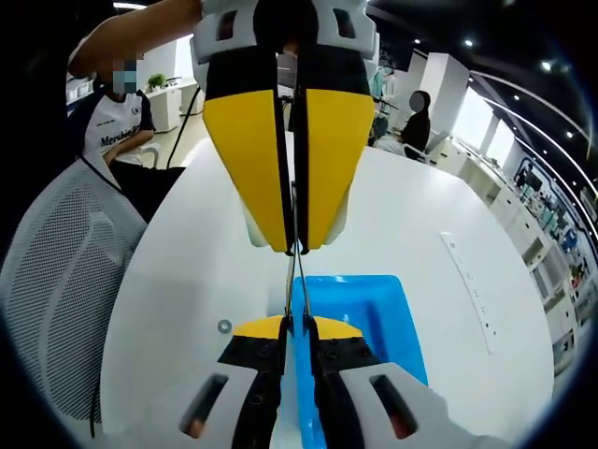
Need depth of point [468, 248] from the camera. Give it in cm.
35.6 cm

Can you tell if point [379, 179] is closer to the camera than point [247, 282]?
nope

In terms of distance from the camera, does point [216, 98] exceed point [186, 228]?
nope

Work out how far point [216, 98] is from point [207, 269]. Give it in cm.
22.2 cm

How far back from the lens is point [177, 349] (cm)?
14.8 cm

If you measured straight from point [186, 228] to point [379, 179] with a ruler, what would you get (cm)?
46.3 cm

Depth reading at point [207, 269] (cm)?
22.5 cm

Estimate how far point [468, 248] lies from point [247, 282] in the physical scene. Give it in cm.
49.6 cm

